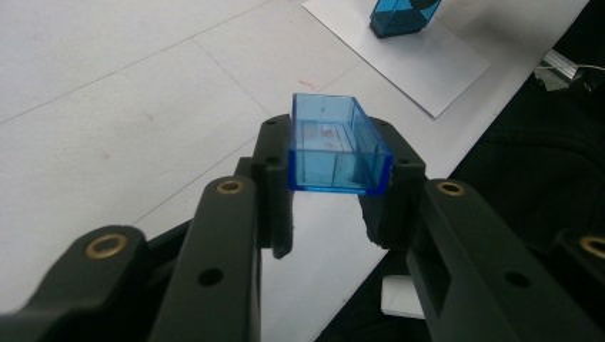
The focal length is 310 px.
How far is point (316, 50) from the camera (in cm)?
24.5
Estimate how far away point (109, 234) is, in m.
0.063
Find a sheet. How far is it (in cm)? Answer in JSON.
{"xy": [428, 60], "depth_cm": 26.9}
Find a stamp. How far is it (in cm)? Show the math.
Pixel: (398, 16)
Opposite edges: (370, 19), (430, 19)
Size in the image = 430 - 370 = 60 px
True size ≈ 5.3 cm
Depth = focal length · true size / size in the image = 310 · 5.3 / 60 = 27.4 cm
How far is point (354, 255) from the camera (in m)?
0.180
